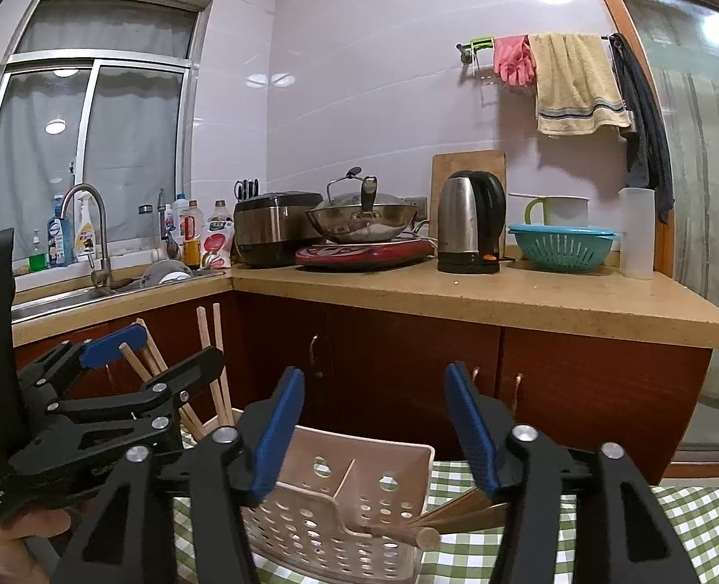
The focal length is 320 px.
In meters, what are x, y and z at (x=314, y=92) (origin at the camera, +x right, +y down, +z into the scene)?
(-0.221, -0.944, 1.277)

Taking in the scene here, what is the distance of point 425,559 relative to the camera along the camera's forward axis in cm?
21.6

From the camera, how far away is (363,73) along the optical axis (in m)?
1.105

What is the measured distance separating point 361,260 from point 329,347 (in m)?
0.215

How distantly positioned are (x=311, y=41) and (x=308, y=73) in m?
0.210

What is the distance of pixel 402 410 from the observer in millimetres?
583

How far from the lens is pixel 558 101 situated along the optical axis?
662mm

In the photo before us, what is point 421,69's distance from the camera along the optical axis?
0.961m

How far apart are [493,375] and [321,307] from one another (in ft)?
1.209

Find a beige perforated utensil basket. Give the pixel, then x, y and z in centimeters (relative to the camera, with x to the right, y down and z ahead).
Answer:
[319, 538], at (-3.2, 18.2, 18.0)

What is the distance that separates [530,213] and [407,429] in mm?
590

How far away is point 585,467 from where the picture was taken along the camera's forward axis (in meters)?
0.061

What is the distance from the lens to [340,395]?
26.84 inches

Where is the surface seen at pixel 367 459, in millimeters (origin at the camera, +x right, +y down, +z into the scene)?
(5, 129, 219)

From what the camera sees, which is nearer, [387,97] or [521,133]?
[521,133]

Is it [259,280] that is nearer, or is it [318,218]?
[259,280]

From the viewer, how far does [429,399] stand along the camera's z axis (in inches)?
21.34

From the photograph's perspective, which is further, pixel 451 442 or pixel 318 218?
pixel 318 218

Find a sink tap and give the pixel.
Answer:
(103, 233)
